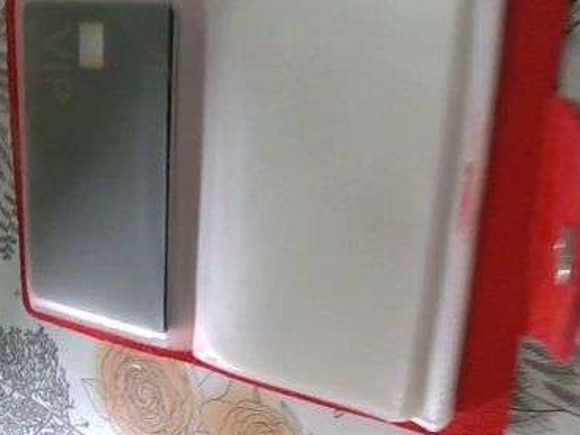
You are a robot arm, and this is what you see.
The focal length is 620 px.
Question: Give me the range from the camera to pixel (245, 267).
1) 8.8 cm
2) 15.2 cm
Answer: 2

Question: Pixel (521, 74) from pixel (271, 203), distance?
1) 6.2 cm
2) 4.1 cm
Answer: 1

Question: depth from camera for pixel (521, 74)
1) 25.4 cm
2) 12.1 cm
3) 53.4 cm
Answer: 2

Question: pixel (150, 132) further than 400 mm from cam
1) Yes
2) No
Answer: 2

